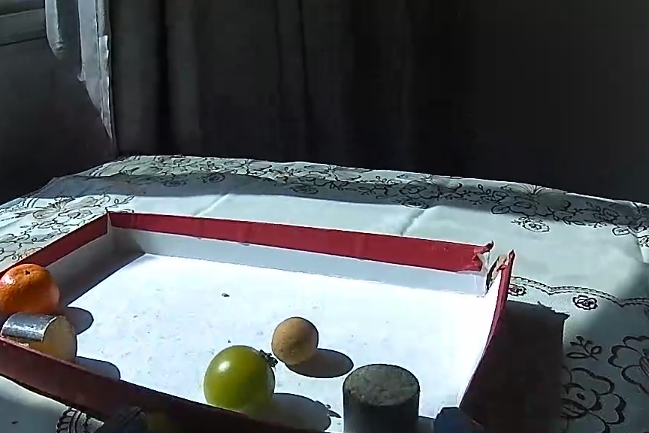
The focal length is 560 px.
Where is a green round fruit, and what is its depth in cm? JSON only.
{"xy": [240, 380], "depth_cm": 25.0}
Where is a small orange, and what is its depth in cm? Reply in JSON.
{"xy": [27, 288], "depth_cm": 34.2}
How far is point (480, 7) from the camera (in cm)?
114.6
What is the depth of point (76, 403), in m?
0.277
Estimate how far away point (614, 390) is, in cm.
26.1
